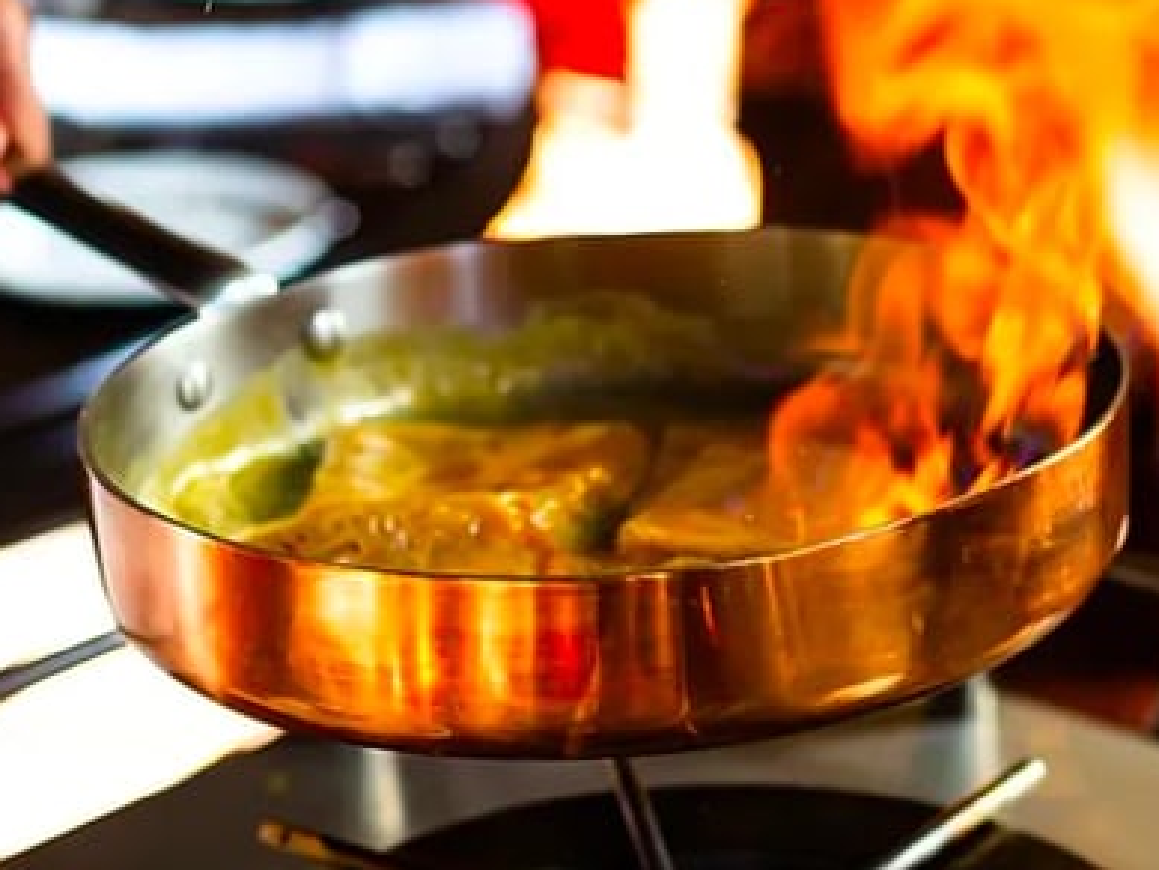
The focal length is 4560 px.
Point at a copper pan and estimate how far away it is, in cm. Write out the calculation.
Location: (582, 624)
Opposite edges: (99, 525), (1109, 552)
Span in the image = √((1109 - 99)² + (552 - 525)²) = 1010 px
True span ≈ 23.9 cm
Depth = focal length · true span / span in the image = 4560 · 23.9 / 1010 = 107.9 cm
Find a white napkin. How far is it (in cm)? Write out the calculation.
Location: (287, 67)
Opposite edges: (37, 78), (531, 55)
Span in the image = √((531 - 37)² + (78 - 55)²) = 495 px
True span ≈ 22.0 cm
Depth = focal length · true span / span in the image = 4560 · 22.0 / 495 = 202.7 cm
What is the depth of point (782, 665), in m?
1.061
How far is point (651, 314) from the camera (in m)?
1.320
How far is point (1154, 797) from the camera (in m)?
1.358
